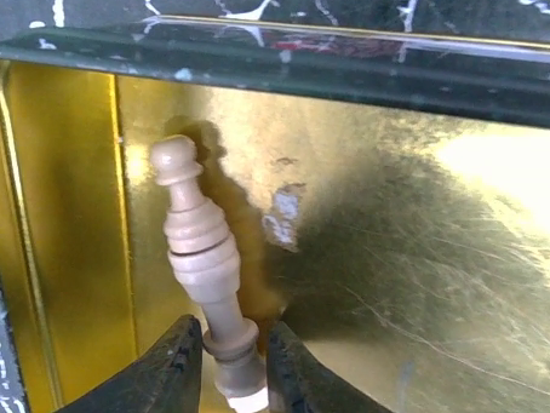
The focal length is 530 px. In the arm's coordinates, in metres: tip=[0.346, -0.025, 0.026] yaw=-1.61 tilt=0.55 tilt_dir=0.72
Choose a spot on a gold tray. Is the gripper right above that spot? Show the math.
Gold tray: at (504, 268)
Where the gripper would land: (231, 330)
Offset right in the picture: about 0.065 m
Offset up in the picture: about 0.032 m
Picture right, in the arm's axes = (cos(yaw), sin(yaw)) = (cos(-1.61), sin(-1.61)) = (-0.039, -0.999)
Picture up, in the arm's axes = (-sin(yaw), cos(yaw)) = (0.999, -0.039)
Move = offset right * picture right + offset up * picture up = 0.065 * (-0.039, -0.999) + 0.032 * (0.999, -0.039) = (0.029, -0.066) m
New position = tip + move = (0.346, -0.025) + (0.029, -0.066) = (0.375, -0.091) m
Distance to move = sqrt(0.029^2 + (-0.066)^2) = 0.072 m
Lined up (within 0.02 m)? 0.072 >= 0.02, so no
